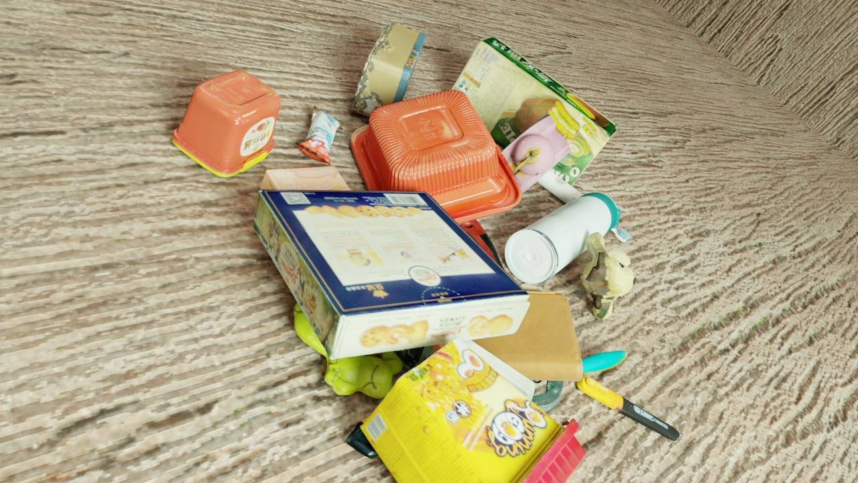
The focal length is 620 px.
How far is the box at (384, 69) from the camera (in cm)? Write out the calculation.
Opposite edges: (400, 25), (366, 116)
Physical size across the view ≈ 13.6 cm
Size in the image = sqrt((400 - 366)^2 + (116 - 25)^2) = 97 px
Distance from the camera = focal length * physical size / size in the image = 620 * 13.6 / 97 = 86.9 cm
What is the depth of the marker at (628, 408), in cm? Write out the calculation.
Opposite edges: (579, 380), (677, 439)
Physical size across the view ≈ 11.8 cm
Size in the image = sqrt((677 - 579)^2 + (439 - 380)^2) = 114 px
Distance from the camera = focal length * physical size / size in the image = 620 * 11.8 / 114 = 64.2 cm
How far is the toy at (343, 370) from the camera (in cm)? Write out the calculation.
Opposite edges: (293, 317), (401, 370)
Physical size across the view ≈ 10.2 cm
Size in the image = sqrt((401 - 293)^2 + (370 - 317)^2) = 120 px
Distance from the camera = focal length * physical size / size in the image = 620 * 10.2 / 120 = 52.7 cm
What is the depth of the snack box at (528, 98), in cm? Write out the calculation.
Opposite edges: (464, 66), (593, 160)
Physical size across the view ≈ 24.3 cm
Size in the image = sqrt((593 - 464)^2 + (160 - 66)^2) = 160 px
Distance from the camera = focal length * physical size / size in the image = 620 * 24.3 / 160 = 94.2 cm
